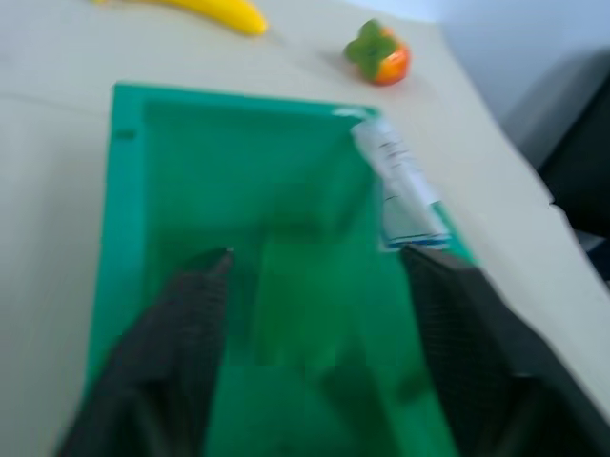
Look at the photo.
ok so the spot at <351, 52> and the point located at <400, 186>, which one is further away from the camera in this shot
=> The spot at <351, 52>.
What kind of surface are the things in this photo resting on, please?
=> They are resting on a pale, flat surface that looks like a tabletop.
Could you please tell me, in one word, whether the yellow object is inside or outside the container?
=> Outside
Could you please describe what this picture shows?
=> Two dark gripper fingers reach over a green container with a whitish, shiny item at its right edge, while a yellow object and a small orange-and-green object sit behind it on a pale surface.
